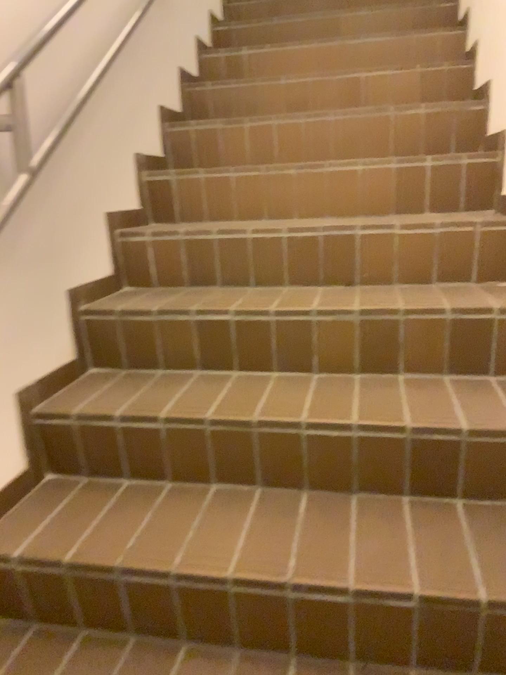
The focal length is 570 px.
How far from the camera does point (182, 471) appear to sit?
129cm

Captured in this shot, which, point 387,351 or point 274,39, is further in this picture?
point 274,39

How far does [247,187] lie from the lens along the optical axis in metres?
1.95

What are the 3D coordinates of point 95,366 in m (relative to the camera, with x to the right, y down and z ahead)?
(-0.44, 0.10, 1.57)

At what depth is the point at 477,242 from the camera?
5.15 ft

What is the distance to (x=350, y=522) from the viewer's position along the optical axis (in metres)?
1.14

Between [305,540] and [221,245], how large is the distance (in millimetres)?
921

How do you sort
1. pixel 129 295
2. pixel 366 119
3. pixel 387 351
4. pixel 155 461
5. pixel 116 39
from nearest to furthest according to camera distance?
pixel 155 461, pixel 387 351, pixel 129 295, pixel 116 39, pixel 366 119

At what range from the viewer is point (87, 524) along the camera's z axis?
1.17 meters

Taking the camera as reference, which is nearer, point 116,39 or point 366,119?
point 116,39

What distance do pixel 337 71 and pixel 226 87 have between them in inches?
19.4

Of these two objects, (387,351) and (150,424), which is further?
(387,351)

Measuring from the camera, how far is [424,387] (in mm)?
1357

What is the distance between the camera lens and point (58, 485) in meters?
1.33

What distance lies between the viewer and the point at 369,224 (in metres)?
1.62

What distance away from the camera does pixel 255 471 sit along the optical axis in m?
1.25

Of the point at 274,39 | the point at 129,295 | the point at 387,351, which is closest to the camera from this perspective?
the point at 387,351

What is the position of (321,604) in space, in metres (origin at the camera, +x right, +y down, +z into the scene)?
(0.12, 0.48, 1.00)

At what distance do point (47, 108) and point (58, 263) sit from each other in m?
0.39

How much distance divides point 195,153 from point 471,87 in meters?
1.05

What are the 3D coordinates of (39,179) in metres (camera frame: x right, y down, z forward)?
(-0.52, -0.37, 1.39)

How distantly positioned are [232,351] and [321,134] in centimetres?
107

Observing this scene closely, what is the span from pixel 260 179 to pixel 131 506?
3.97ft
